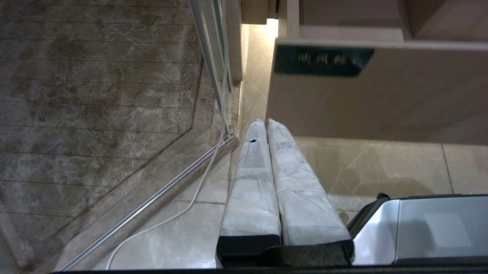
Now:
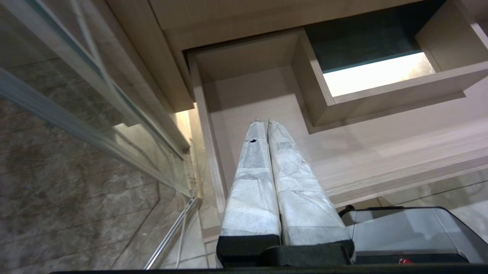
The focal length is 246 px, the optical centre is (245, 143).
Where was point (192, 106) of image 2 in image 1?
[264, 22]
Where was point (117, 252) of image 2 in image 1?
[130, 169]
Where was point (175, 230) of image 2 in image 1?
[200, 165]
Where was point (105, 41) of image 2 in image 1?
out of view
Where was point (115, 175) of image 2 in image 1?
[152, 90]
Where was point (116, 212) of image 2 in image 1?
[142, 128]
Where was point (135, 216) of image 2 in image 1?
[161, 137]
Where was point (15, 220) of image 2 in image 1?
[40, 106]
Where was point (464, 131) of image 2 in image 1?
out of view
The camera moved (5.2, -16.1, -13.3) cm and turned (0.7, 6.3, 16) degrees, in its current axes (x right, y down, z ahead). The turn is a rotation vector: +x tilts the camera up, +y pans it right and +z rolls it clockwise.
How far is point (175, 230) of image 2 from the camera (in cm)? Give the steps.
In image 1: (200, 165)
Lens distortion: small
With the camera's turn undone = (200, 165) rotated by (-0.7, -6.3, -16) degrees = (180, 184)
Disparity in y = 184 - 230 = -46 px
Pixels from centre = 184 - 143 = 41 px
Depth = (focal length * move down - pixels from centre * move ahead) / disparity = (246 * (-16.1) - 41 * (-13.3)) / (-46) = (-3960.6 - (-545.3)) / (-46) = -3415.3 / (-46) = 74.2 cm
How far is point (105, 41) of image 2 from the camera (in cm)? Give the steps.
In image 1: out of view, so can't triangulate
Depth by eye: about 35.9 cm
